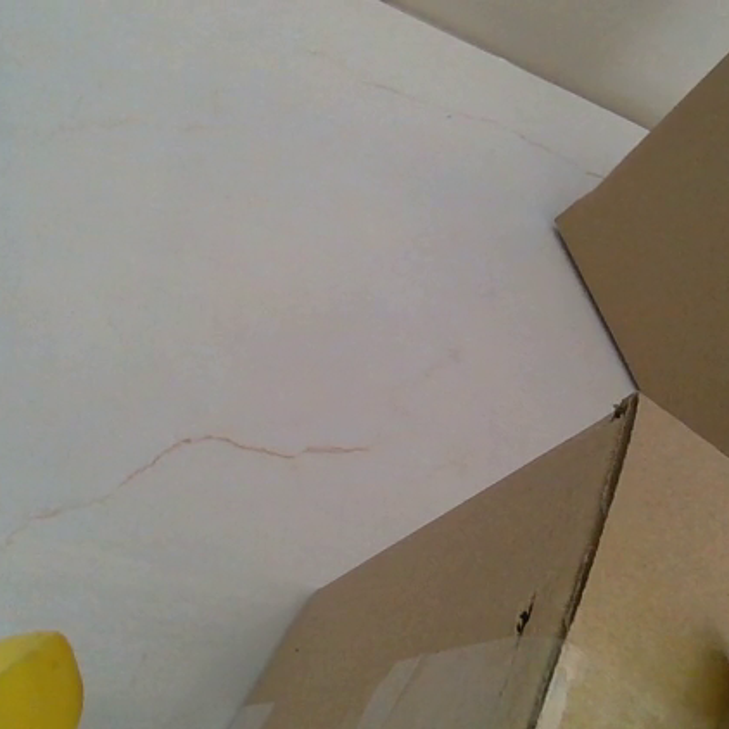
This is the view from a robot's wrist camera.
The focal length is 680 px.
the cardboard box at [517, 669] fingertip range ... 1.9 centimeters
